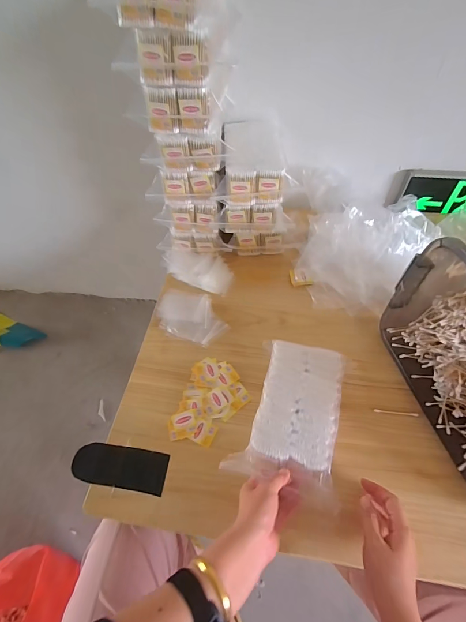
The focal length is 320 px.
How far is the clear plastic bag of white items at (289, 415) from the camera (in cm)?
51.6
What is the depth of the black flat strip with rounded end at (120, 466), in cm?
54.8
